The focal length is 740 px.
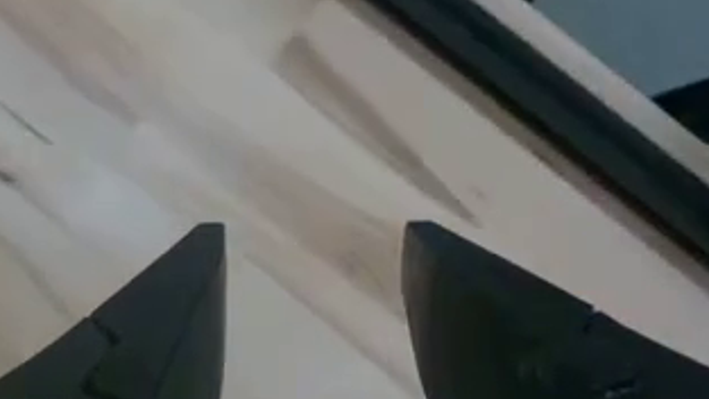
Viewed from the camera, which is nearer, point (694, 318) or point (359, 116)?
point (359, 116)

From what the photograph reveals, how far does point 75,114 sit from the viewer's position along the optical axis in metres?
0.269

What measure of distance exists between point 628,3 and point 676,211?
1.079 m

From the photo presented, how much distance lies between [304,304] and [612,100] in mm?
150

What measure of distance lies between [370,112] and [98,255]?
0.121 metres

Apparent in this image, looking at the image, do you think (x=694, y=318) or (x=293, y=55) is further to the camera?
(x=694, y=318)

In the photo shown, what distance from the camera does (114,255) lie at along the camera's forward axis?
268mm

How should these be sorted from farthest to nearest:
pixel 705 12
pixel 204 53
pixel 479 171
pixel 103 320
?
pixel 705 12 > pixel 479 171 > pixel 204 53 > pixel 103 320

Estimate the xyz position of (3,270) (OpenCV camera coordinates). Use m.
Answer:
(-0.129, 0.027, 0.257)

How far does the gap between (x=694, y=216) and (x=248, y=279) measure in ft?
0.591

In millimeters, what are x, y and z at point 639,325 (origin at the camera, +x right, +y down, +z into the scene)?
(113, 49, 321)

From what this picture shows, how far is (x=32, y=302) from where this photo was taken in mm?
259

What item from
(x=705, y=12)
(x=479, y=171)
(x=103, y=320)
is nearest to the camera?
(x=103, y=320)

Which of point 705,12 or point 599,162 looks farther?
point 705,12

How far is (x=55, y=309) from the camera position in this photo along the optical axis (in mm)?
261

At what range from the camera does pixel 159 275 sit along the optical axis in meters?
0.085

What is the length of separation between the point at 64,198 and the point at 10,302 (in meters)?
0.042

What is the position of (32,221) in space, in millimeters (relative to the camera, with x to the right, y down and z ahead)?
(-120, 9, 261)

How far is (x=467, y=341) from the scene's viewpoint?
0.087m

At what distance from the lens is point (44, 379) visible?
0.061 meters

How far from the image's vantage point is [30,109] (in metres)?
0.264

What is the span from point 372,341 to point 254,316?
4.6 centimetres

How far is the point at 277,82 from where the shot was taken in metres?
0.291
